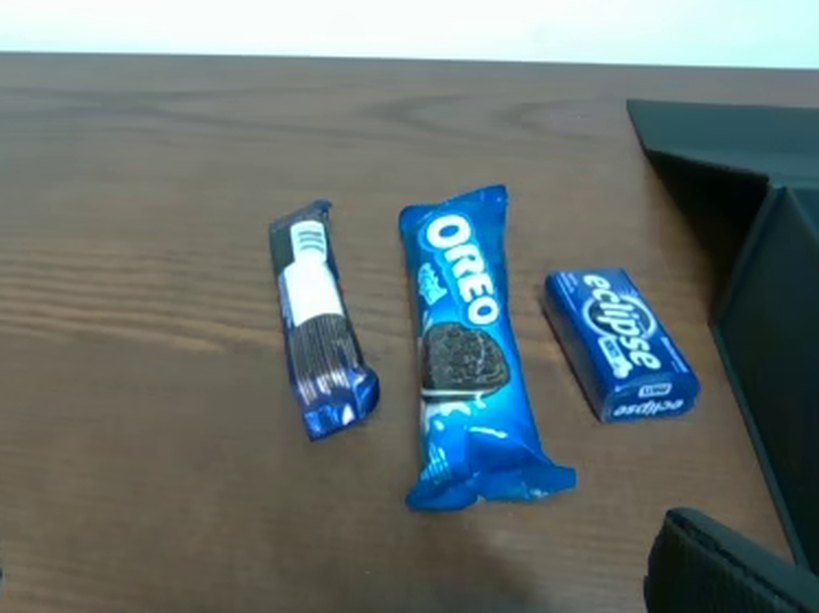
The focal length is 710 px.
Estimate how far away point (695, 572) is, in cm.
8.4
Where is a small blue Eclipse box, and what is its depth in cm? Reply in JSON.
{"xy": [640, 382], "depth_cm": 28.5}
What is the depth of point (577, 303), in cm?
32.1
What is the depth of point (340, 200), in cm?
43.3
